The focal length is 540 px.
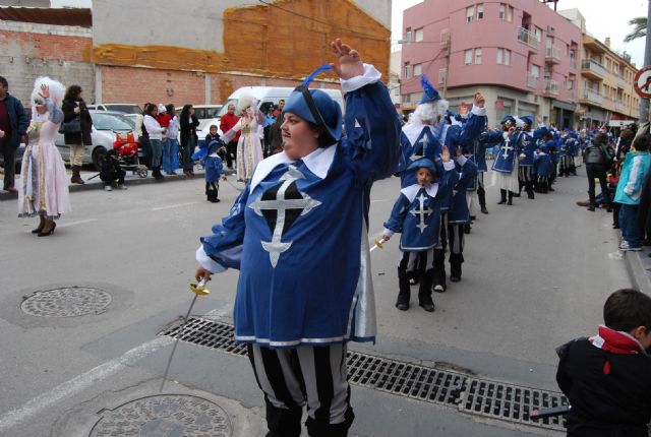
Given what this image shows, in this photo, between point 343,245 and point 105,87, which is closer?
point 343,245

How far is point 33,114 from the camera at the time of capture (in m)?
7.91

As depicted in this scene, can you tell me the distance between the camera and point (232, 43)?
31.5 m

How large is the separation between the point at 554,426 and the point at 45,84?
7603 millimetres

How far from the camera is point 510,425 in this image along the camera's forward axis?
10.9 feet

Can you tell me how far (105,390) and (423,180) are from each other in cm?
339

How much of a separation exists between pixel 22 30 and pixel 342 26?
1944 cm

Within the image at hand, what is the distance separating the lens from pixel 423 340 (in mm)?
4613

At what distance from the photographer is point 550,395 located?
3.70 meters

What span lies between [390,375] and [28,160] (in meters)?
6.47

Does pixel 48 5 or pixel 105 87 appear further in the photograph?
pixel 48 5

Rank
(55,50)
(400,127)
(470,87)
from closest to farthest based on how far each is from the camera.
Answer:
1. (400,127)
2. (55,50)
3. (470,87)

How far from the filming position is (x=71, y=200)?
10.8 m

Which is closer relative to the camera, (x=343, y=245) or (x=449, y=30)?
(x=343, y=245)

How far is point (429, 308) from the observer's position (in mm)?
5398

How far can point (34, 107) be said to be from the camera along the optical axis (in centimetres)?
775

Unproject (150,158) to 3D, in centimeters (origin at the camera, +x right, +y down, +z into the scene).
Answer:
(-484, -167, 1495)

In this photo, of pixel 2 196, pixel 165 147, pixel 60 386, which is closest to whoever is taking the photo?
pixel 60 386

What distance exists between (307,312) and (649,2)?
16.5 meters

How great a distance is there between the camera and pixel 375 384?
148 inches

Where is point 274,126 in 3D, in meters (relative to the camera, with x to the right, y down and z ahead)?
(-1.30, -2.34, 13.76)

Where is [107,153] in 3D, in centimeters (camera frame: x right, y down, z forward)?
(-502, -149, 1248)

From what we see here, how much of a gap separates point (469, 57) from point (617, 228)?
37.6 m
